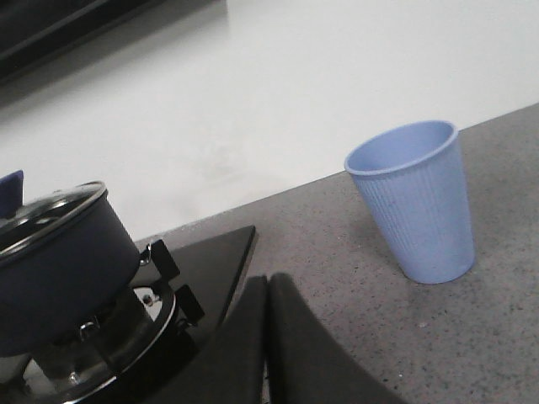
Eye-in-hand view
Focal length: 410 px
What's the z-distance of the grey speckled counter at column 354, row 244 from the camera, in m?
0.42 m

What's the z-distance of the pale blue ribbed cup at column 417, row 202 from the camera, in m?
0.28 m

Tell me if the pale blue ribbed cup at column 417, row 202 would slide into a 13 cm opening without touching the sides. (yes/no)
yes

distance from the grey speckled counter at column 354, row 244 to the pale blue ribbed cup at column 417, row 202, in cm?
15 cm

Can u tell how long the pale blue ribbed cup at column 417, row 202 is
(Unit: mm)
124 mm

